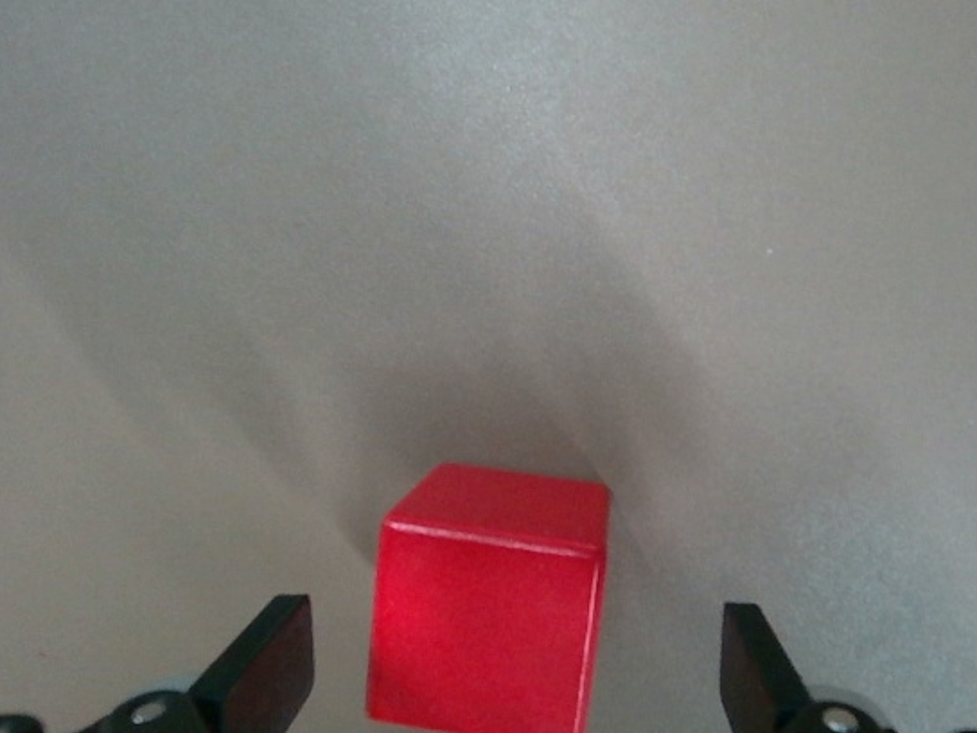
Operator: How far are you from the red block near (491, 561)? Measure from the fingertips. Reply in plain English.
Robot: The distance separating the red block near (491, 561) from the fingertips is 2.9 centimeters.
